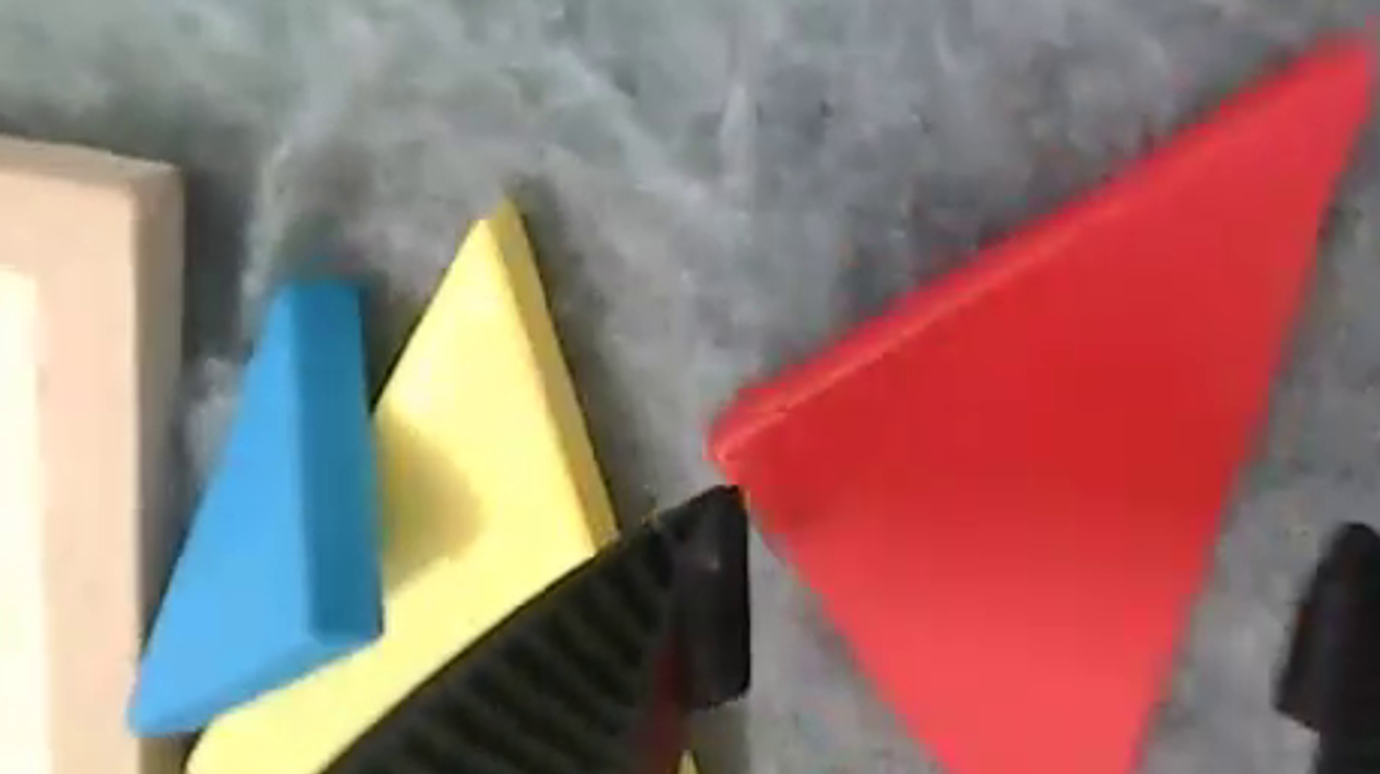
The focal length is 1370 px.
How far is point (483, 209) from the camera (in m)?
0.13
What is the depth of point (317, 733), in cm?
13.9
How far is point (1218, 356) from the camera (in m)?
0.12
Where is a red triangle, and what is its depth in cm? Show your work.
Pixel: (1077, 468)
Opposite edges: (828, 349), (1228, 490)
Size in the image = √((1228 − 828)² + (490 − 349)²) = 424 px
Physical size ≈ 4.0 cm
Depth = focal length × physical size ÷ size in the image = 1370 × 4.0 ÷ 424 = 12.9 cm
